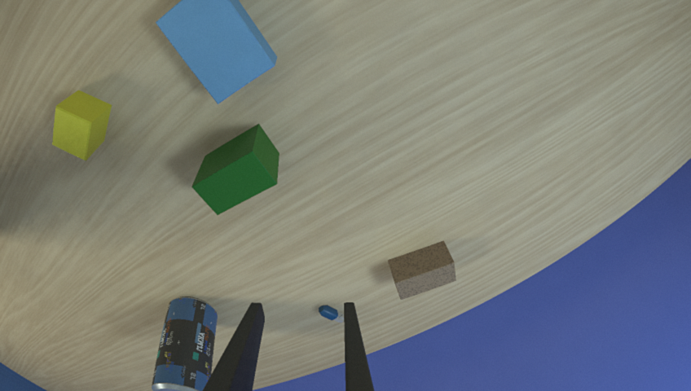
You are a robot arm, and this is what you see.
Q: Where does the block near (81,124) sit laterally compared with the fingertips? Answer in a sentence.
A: Measured left/right from the fingertips, the block near (81,124) sits 0.17 m to the left.
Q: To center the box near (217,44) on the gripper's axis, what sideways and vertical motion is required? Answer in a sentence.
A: In the wrist camera view, aligning the jaws with the box near (217,44) takes a move of 0.06 m to the left and 0.11 m up.
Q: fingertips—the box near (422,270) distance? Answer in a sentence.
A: The distance separating the box near (422,270) from the fingertips is 0.23 m.
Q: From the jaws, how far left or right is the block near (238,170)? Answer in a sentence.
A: Laterally, the block near (238,170) lies away from the gripper tips by 0.05 m to the left.
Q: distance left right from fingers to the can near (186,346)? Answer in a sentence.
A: Taken left-right from the claw, the can near (186,346) is located 0.15 m to the left.
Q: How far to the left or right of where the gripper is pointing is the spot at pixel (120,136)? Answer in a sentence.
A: The left-right offset of the spot at pixel (120,136) with respect to the end effector is 0.17 m to the left.
